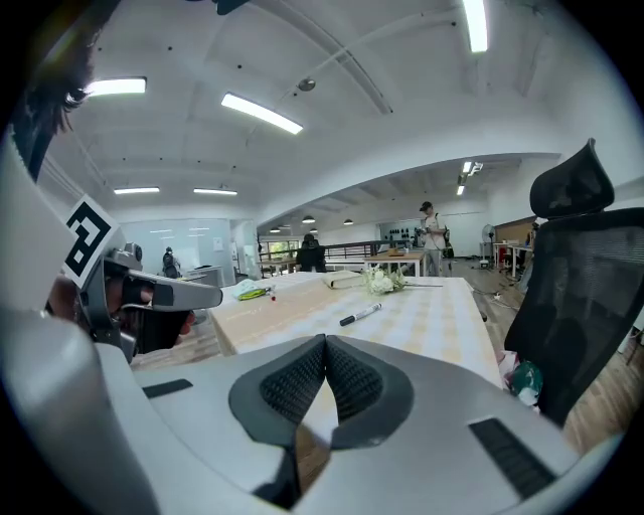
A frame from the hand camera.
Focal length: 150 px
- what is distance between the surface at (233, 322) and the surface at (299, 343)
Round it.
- 0.4 meters
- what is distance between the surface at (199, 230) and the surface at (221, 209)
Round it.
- 1.0 meters
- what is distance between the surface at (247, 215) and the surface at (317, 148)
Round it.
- 3.5 meters
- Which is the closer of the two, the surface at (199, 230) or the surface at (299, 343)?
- the surface at (299, 343)
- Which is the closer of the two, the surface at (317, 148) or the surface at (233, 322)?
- the surface at (233, 322)
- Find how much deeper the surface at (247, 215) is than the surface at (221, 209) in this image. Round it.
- 0.7 meters
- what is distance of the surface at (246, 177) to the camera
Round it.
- 4.5 meters
